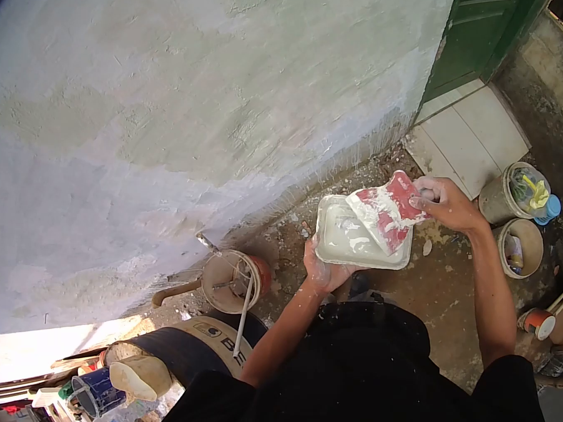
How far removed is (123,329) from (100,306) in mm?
764

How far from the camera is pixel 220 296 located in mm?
1312

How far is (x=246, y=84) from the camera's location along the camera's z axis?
20.82 inches

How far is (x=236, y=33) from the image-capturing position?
1.285ft

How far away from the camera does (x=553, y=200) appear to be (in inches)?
35.90

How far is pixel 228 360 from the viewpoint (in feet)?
3.03

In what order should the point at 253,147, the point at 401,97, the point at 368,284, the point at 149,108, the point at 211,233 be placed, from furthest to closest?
the point at 368,284
the point at 211,233
the point at 401,97
the point at 253,147
the point at 149,108

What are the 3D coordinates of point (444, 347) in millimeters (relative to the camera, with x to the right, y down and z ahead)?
(958, 834, 1141)

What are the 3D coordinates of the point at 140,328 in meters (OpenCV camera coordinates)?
(-1.230, 0.947, 1.738)

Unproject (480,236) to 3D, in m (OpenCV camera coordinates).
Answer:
(0.293, 0.035, 0.293)

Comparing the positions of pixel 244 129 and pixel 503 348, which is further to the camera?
pixel 244 129

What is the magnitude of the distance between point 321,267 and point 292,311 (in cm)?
10.2

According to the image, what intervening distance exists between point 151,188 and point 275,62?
18.51 inches

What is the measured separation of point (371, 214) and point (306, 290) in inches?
7.25

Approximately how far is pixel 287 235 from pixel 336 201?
1.12 m

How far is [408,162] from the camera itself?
4.661 ft

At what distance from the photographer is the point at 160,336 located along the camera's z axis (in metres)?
0.79

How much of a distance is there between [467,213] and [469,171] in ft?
4.47

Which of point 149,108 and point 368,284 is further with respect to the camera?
point 368,284

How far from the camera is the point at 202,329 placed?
1.06m

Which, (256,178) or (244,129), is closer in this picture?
(244,129)

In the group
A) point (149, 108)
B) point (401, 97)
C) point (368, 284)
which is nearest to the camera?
point (149, 108)

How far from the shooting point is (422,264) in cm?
131.0
